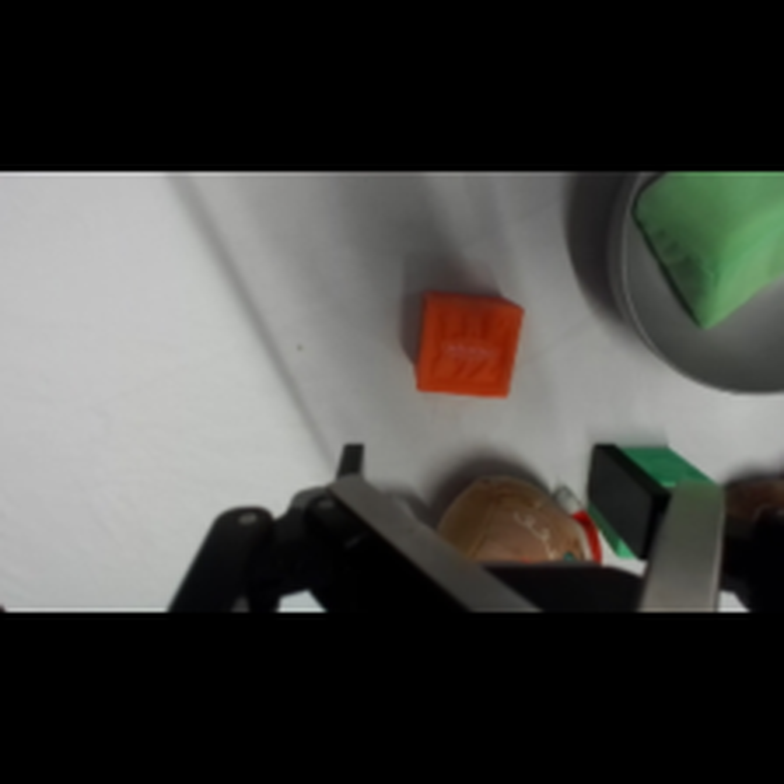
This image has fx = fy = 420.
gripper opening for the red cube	58 millimetres.
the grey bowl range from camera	231 millimetres.
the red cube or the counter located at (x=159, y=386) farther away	The counter.
